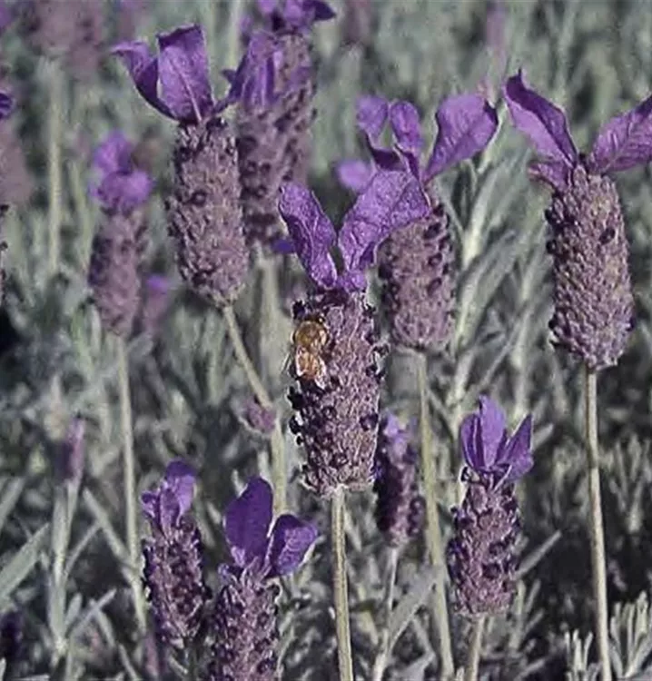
3D distance between the green stem at (131, 485) and the purple petal at (380, 215)	14 centimetres
the lavender flower spike at (341, 329) z distance from camera	35 centimetres
deeper object, the flower head at (586, 222) vs the green stem at (131, 485)	the green stem
the purple petal at (380, 215) depth from viewpoint	36 centimetres
front-most of the spot at (384, 515), the spot at (209, 381)	the spot at (384, 515)
